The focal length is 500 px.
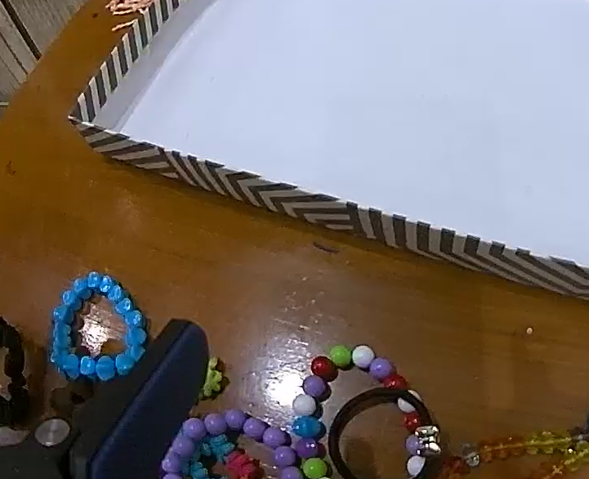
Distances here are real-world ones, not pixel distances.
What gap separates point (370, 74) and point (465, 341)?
162 mm

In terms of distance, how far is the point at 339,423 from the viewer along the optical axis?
197mm

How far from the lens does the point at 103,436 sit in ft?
0.255

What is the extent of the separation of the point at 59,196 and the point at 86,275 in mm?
72

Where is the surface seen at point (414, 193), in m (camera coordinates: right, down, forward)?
(0.059, -0.022, 0.239)

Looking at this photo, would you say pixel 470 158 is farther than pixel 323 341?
Yes

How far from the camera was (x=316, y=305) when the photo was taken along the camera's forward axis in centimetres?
22.8

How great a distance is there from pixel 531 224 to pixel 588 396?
0.087m

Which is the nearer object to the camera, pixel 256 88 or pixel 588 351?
pixel 588 351

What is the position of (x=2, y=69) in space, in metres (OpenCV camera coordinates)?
(-0.955, -0.482, 1.323)

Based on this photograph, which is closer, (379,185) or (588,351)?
(588,351)

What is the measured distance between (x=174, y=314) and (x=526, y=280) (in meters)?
0.165

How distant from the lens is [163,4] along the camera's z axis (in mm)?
309

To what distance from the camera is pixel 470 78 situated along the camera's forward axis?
0.862 ft

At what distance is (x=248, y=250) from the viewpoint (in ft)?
0.817

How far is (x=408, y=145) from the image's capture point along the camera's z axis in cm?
25.2

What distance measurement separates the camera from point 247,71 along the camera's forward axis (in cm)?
30.1

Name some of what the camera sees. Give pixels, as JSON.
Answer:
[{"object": "striped tray", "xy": [347, 190]}, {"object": "black hair tie", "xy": [381, 444]}, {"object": "amber bead chain", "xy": [532, 457]}]
